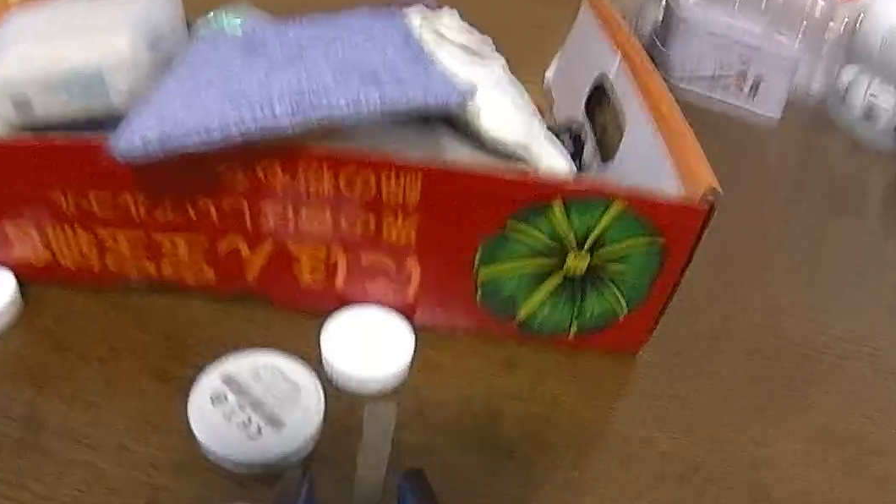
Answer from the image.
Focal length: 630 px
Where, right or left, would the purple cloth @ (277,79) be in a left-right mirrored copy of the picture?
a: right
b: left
a
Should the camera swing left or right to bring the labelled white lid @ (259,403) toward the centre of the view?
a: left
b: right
a
